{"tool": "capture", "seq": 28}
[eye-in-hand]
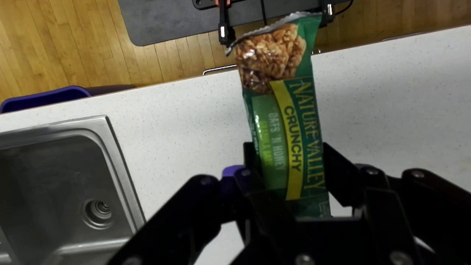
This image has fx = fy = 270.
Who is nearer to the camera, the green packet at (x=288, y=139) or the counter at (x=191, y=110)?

The green packet.

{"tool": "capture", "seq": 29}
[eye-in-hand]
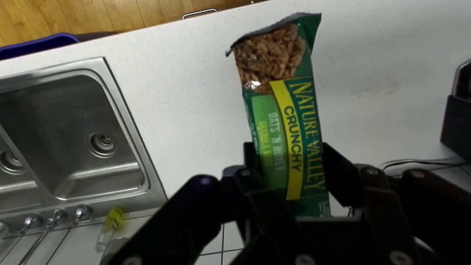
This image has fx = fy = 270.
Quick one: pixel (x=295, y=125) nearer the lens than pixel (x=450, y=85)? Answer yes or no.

Yes.

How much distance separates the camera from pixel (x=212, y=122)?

0.822 metres.

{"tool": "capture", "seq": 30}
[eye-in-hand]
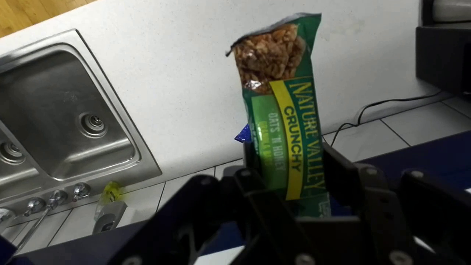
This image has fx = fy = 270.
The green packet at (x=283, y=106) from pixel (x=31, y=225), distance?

1.291 metres.

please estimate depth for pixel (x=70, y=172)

1.036 metres.

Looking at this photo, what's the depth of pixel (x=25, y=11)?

1.478 metres.

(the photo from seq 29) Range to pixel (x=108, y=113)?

0.947 metres.

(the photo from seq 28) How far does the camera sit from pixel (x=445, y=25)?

1.288 metres.

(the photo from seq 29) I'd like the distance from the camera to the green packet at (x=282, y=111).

0.143 metres.

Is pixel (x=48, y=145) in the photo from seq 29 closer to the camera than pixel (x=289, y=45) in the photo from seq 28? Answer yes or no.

No.

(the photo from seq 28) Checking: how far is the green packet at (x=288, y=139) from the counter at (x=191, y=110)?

0.469 metres.

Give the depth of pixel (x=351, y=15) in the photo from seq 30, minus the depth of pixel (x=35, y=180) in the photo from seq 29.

-0.164 metres.

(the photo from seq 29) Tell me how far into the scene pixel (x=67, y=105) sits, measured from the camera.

0.927 metres.

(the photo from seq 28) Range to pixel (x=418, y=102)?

0.562 metres.

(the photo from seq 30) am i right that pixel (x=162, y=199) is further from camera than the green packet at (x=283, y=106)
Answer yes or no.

Yes.

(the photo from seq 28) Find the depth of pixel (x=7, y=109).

0.987 metres.

